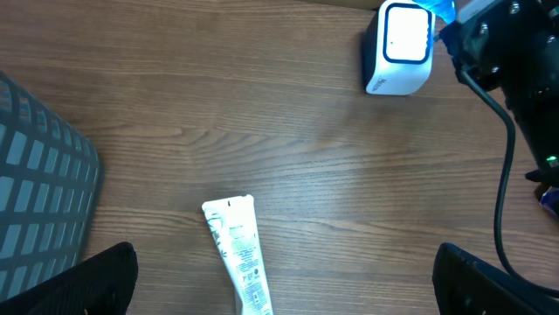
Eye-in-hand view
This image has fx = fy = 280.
Along the gripper's pointing direction, how far is the fingertip plane from the grey plastic basket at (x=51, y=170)? Round it.
Answer:
16 cm
does the gripper need to shift left to line up with the tube
Answer:
yep
How far ahead along the tool axis is the tube from the TCP? Round it.
Answer:
24 cm
What side-to-side motion aligns the claw with the grey plastic basket? Round it.
Answer:
22 cm to the left
